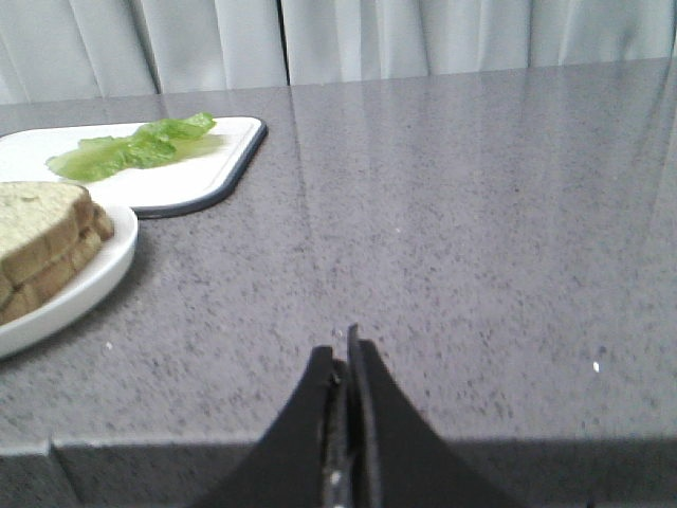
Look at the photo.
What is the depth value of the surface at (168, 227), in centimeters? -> 37.2
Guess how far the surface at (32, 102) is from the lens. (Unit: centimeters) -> 78.9
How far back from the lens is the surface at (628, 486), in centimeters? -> 19.7
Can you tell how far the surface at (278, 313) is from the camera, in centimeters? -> 26.9
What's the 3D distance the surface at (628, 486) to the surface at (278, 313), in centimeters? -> 16.6
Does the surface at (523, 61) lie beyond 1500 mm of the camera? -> no
